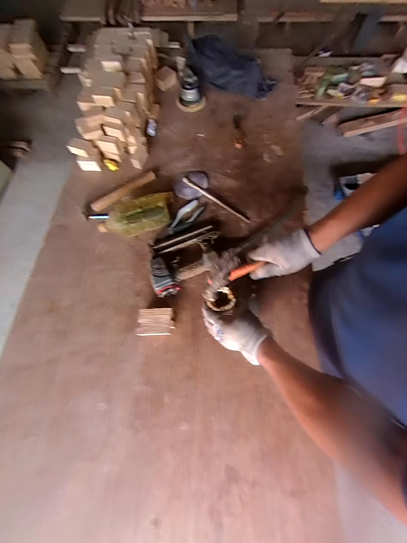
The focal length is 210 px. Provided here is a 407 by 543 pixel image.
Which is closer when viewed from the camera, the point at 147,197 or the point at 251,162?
the point at 147,197

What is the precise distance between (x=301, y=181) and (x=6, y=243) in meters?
1.826

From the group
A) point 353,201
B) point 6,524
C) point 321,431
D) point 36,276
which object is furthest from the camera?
point 36,276

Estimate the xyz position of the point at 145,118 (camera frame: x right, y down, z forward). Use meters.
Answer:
(-0.216, -0.566, 0.795)

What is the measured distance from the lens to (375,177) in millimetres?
363

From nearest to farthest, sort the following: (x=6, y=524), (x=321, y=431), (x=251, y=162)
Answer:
1. (x=321, y=431)
2. (x=6, y=524)
3. (x=251, y=162)

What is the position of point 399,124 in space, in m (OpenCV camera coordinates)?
(1.532, -1.148, 1.680)

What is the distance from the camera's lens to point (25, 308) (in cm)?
58.7

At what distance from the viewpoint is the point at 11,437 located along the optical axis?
1.592ft

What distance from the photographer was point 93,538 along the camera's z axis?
0.441 m

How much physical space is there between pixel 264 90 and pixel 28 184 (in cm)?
175.9

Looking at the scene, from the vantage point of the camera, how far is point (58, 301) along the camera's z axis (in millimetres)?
603

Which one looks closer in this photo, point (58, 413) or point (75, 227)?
point (58, 413)

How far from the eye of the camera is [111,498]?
18.06 inches

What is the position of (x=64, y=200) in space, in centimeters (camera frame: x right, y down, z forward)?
(-45.1, -23.1, 69.6)

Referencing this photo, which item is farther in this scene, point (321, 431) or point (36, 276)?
point (36, 276)

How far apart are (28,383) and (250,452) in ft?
1.814

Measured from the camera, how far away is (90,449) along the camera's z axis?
48.0cm

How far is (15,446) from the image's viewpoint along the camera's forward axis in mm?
480

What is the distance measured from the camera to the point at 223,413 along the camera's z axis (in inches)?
19.94

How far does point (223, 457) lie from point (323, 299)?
446mm

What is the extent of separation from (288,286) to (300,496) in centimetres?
45.9

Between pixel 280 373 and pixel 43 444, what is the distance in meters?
0.551
